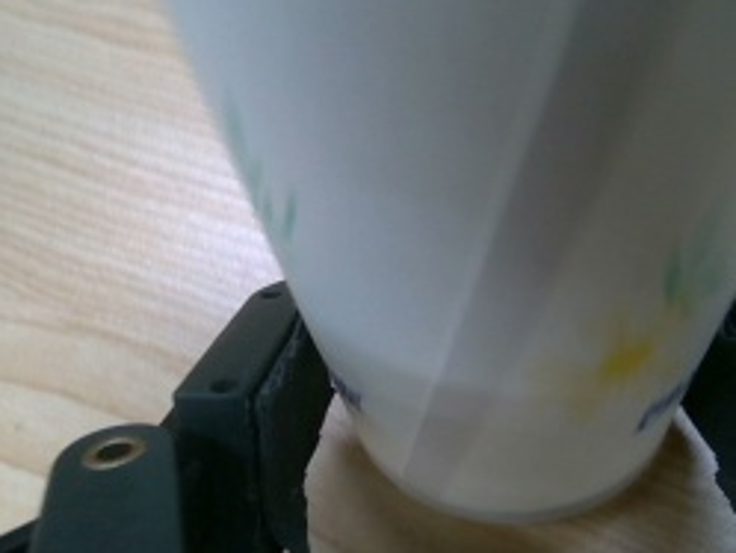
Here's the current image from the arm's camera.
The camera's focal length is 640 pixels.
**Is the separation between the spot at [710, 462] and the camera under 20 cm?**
yes

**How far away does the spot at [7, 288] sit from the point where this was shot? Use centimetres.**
It's 14.2 cm away.

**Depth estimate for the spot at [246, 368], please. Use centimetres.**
The spot at [246, 368] sits about 7.4 cm away.

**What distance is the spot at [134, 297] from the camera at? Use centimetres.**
That's 13.6 cm.

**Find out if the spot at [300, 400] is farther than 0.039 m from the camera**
yes

